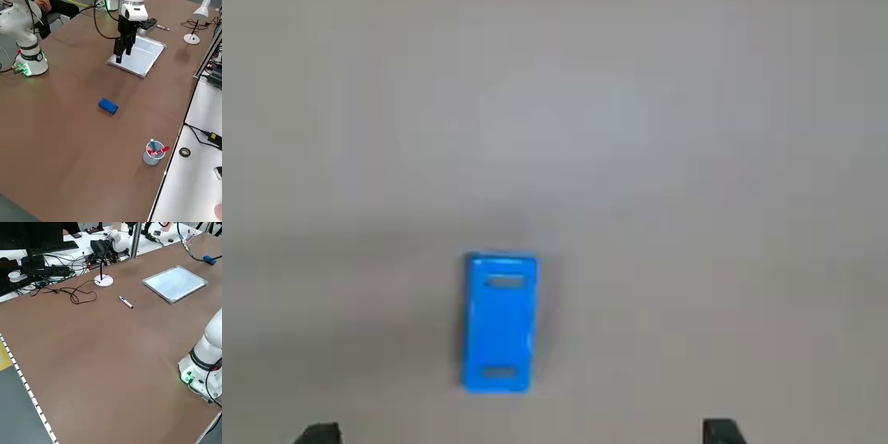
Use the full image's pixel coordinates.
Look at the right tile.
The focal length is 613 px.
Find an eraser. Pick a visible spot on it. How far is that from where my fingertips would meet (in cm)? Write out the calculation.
Where the fingertips would meet: pixel (528, 424), depth ≈ 15.6 cm
Eraser: pixel (500, 319), depth ≈ 47.4 cm
Ahead = object depth - fingertip depth = 47.4 - 15.6 = 31.8 cm
Right of the fingertips ≈ -3.9 cm
Down from the fingertips ≈ 3.1 cm
Straight-line distance = √(ahead² + right² + down²) = √(31.8² + (-3.9)² + 3.1²) = 32.2 cm
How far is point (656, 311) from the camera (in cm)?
52.9
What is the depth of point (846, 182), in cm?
54.5
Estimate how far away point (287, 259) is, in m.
0.483
